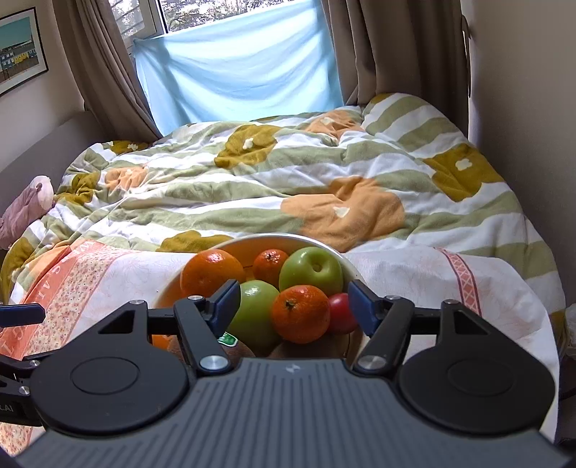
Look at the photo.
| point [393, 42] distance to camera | 83.5 centimetres. |
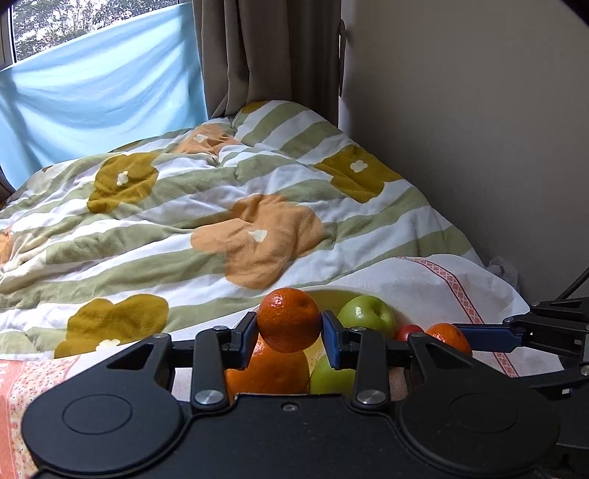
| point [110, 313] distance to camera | 45.2 centimetres. |
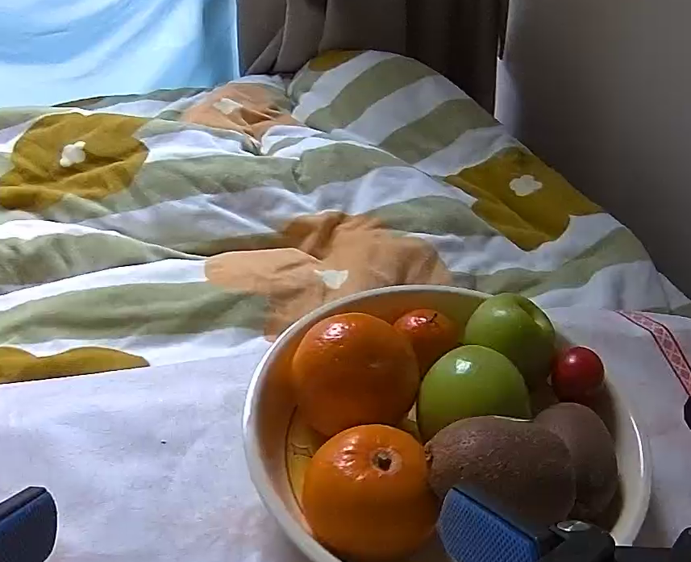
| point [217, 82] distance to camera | 143.5 centimetres. |
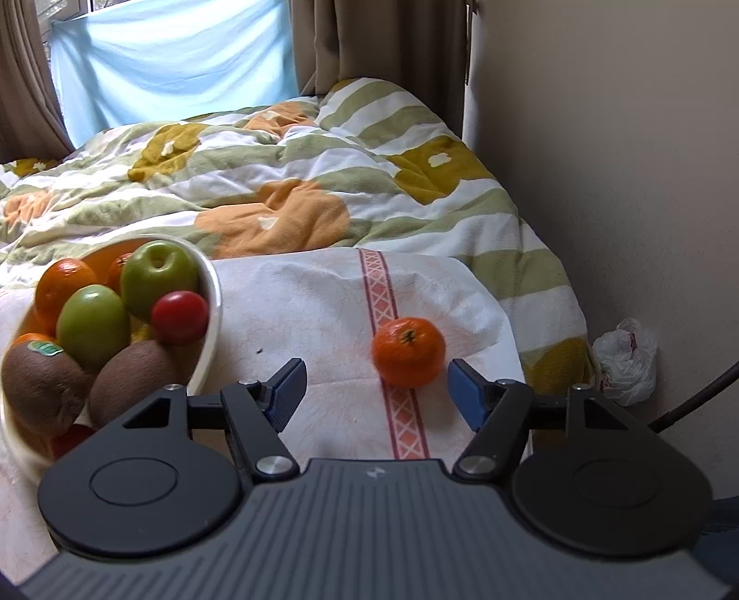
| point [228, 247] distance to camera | 53.6 centimetres. |
